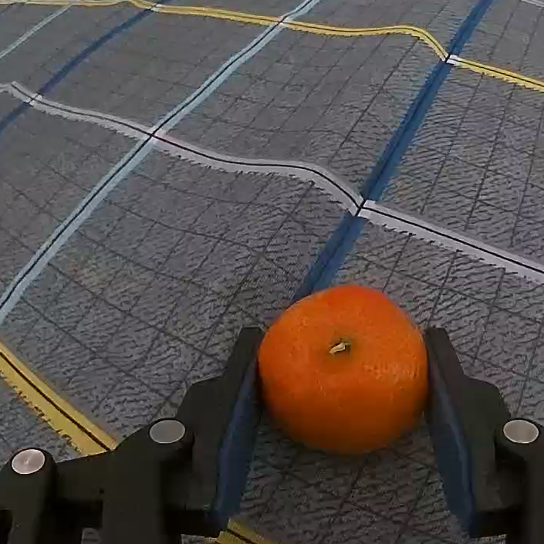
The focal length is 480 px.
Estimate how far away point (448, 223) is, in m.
0.157
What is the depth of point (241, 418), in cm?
8.7
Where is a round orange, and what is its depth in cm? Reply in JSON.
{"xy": [340, 362], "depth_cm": 9.5}
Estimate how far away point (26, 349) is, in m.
0.128
